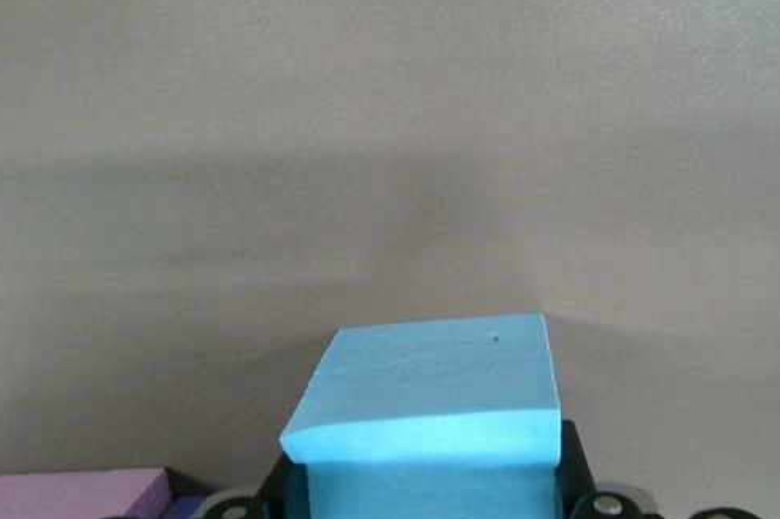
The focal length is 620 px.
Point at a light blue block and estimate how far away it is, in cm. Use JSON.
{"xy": [426, 424], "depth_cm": 12.7}
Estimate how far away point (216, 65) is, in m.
0.169
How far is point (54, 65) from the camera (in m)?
0.171
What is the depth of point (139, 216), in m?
0.179
